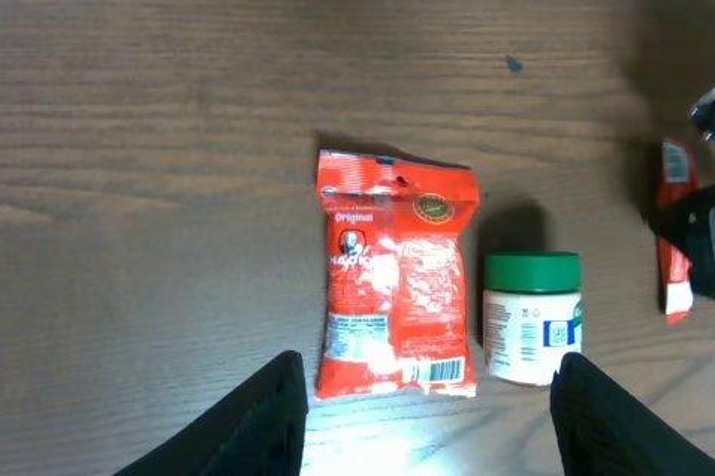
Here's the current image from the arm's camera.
Would a coin placed midway between the thin red crinkly packet seen at <400, 204> and the green ribbed lid be on the right of the green ribbed lid in the photo?
Answer:
no
Suppose a robot drags the green ribbed lid a little to the left. Relative to the image, is that away from the centre or toward the centre?
Answer:
toward the centre
